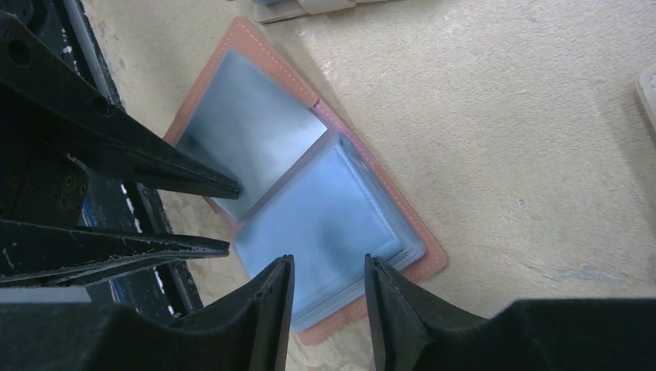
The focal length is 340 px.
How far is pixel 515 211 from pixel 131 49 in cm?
27.6

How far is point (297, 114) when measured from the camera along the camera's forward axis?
6.67 inches

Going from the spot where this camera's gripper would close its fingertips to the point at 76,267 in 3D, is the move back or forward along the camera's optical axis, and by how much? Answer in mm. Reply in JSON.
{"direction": "back", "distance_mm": 21}

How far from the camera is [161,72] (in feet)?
0.775

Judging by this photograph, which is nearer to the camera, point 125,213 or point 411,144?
point 411,144

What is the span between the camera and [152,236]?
0.150m

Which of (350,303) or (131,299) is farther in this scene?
(131,299)

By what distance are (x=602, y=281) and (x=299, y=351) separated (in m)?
0.165

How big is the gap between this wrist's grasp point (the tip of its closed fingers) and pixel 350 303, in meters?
0.039

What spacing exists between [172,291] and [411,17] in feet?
0.860

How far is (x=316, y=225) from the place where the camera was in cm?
16.7

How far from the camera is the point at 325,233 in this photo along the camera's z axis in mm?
165

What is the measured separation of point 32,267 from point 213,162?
100 millimetres

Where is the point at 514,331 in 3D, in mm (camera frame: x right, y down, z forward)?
(18, 14, 34)

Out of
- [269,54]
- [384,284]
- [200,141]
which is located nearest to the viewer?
[384,284]

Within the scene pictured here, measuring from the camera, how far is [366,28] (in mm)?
161

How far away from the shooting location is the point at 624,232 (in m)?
0.125

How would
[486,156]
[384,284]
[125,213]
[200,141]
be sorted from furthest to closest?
[125,213]
[200,141]
[486,156]
[384,284]

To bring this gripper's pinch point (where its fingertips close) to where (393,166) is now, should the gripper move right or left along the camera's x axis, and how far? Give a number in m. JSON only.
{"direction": "right", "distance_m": 0.031}

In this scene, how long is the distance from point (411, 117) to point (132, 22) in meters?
0.222

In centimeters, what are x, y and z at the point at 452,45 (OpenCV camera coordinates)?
(5.1, -6.2, 14.4)

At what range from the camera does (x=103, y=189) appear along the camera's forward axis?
0.289 metres

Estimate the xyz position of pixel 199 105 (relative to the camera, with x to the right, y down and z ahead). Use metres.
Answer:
(-0.076, -0.048, 0.191)

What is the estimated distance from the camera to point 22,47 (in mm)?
111

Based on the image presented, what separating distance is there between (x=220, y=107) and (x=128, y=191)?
148 millimetres

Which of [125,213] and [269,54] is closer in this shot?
[269,54]

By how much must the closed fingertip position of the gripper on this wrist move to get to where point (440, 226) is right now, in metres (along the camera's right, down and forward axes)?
(0.052, -0.019, 0.011)
